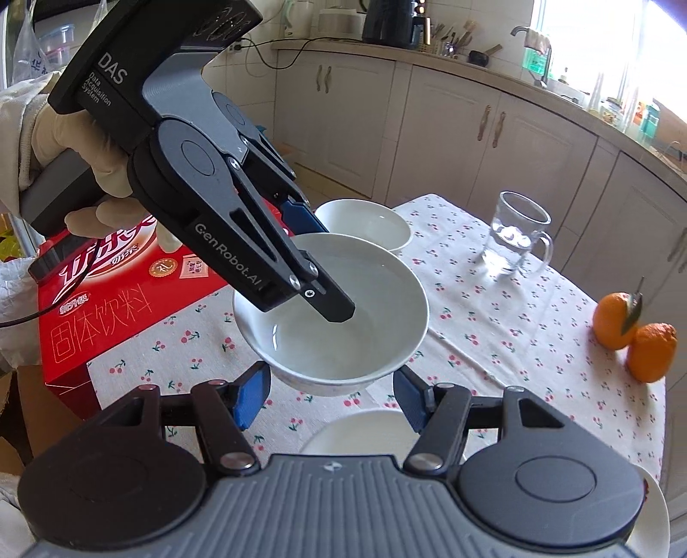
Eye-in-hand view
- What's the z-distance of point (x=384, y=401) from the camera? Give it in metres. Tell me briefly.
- The estimated depth of point (x=384, y=401) from the camera is 0.259 m.
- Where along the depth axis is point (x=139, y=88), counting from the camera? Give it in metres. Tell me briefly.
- The camera is separated from point (x=139, y=88) by 0.079 m.
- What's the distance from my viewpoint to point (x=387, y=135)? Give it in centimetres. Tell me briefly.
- The depth of point (x=387, y=135) is 126.0 cm.
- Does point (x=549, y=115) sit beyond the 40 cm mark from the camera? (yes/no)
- yes
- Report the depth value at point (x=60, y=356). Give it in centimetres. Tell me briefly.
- Measured from the camera, point (x=60, y=356) is 25.8 cm away.
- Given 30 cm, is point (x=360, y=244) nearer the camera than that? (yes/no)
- yes
